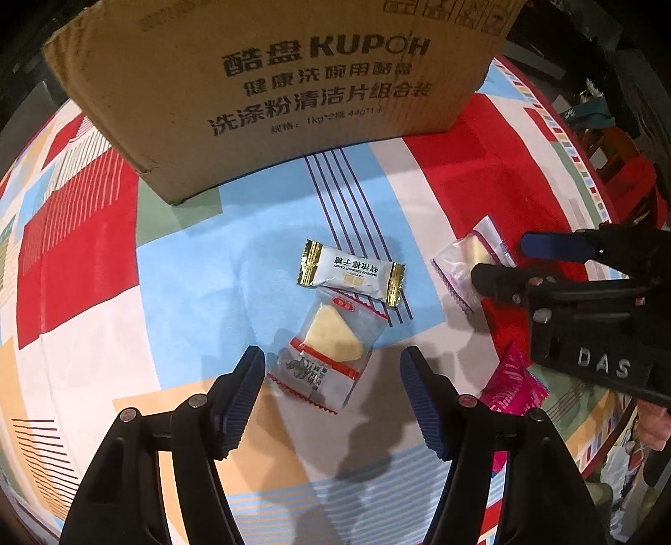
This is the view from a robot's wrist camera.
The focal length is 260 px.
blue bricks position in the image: Not in frame.
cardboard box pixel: (268, 84)
